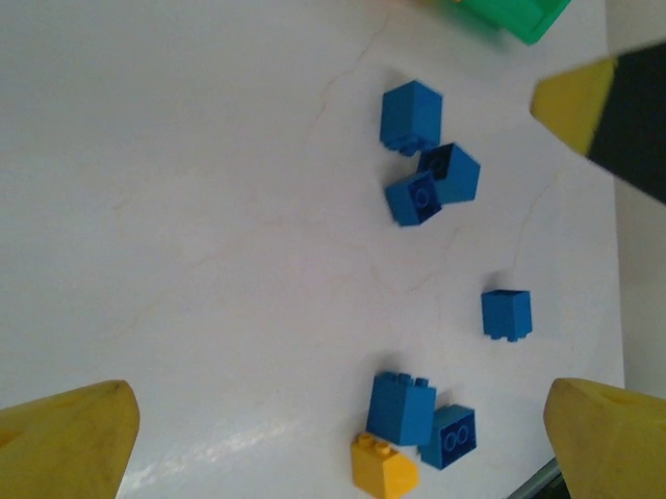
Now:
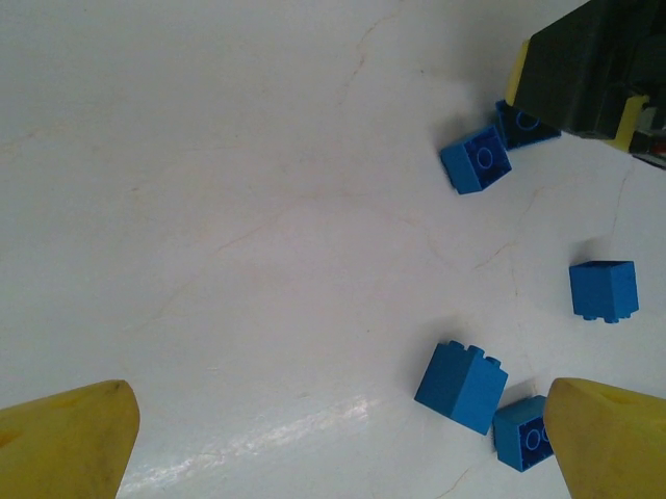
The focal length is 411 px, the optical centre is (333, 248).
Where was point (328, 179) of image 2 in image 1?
[291, 208]
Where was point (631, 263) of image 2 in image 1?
[527, 293]
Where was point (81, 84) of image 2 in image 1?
[74, 104]
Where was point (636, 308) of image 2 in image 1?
[530, 329]
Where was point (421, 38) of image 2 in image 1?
[374, 92]
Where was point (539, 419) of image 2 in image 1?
[456, 423]
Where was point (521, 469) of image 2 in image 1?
[441, 467]
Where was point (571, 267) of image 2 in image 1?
[483, 294]
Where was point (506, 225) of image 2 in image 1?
[434, 255]
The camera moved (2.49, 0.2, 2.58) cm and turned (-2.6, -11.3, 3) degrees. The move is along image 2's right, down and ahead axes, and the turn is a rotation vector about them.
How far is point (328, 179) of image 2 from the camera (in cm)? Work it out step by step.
Match in image 1: (291, 208)
Lens distortion: small
With the camera's turn undone = (291, 208) rotated by (2.6, 11.3, -3) degrees = (370, 189)
Parallax in x = 370 - 328 = 42 px
Pixels from centre = 370 - 333 = 37 px
Depth = (focal length * move right - pixels from centre * move ahead) / parallax = (411 * 2.49 - 37 * 2.58) / 42 = (1023.39 - 95.46) / 42 = 927.93 / 42 = 22.1 cm
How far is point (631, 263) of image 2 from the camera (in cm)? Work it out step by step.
Match in image 1: (527, 293)
Lens distortion: small
With the camera's turn undone = (527, 293) rotated by (2.6, 11.3, -3) degrees = (639, 265)
Parallax in x = 639 - 631 = 8 px, too small to triangulate
Estimated depth: about 30.4 cm
